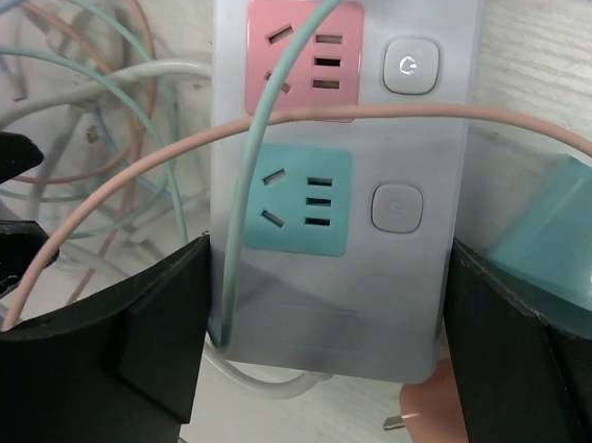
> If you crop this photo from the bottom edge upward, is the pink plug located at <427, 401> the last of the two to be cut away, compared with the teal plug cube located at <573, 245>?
No.
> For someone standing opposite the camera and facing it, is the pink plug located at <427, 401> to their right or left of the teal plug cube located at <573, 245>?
Right.
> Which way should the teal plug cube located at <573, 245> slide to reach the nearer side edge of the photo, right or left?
Right.
